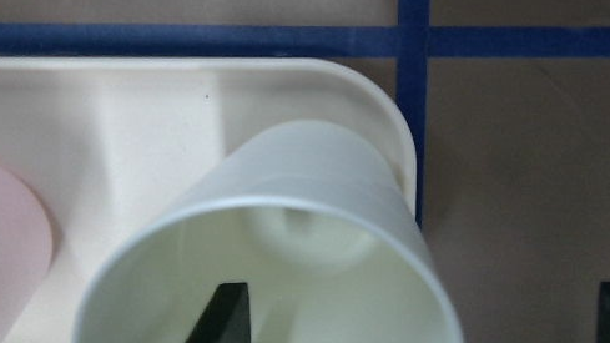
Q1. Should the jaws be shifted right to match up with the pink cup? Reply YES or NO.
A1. NO.

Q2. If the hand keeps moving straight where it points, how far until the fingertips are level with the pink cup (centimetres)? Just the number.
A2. 1.2

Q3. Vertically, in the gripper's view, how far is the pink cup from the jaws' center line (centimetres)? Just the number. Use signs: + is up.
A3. 1.2

